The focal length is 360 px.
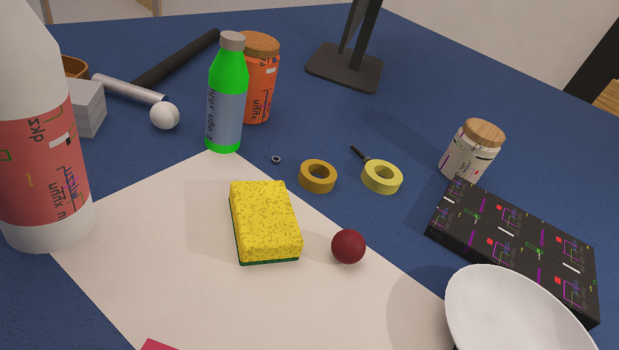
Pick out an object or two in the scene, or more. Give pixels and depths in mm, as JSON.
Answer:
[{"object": "hammer", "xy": [155, 74], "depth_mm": 584}, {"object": "sponge", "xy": [263, 222], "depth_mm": 389}, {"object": "ball", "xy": [164, 115], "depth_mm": 492}, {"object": "book", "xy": [517, 246], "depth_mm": 474}]

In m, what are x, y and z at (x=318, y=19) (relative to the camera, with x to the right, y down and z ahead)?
(0.028, -0.482, 1.100)

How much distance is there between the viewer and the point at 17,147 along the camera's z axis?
0.261 metres

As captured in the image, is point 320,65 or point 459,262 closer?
point 459,262

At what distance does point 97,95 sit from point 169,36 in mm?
345

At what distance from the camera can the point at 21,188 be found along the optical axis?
283 millimetres

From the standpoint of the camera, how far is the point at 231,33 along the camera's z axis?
43.0 cm

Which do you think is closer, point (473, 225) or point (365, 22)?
point (473, 225)

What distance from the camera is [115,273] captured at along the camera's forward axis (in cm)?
33.8

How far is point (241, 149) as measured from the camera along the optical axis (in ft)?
1.729

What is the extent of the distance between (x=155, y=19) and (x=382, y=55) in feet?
1.906

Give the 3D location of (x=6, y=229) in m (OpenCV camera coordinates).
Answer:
(-0.269, 0.048, 0.315)

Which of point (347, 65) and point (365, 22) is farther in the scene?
point (347, 65)

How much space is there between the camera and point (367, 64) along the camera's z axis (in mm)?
881

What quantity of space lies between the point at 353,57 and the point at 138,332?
27.39 inches

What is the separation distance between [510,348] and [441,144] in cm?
39.6

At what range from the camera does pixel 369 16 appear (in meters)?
0.755

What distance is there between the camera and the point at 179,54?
2.141 ft
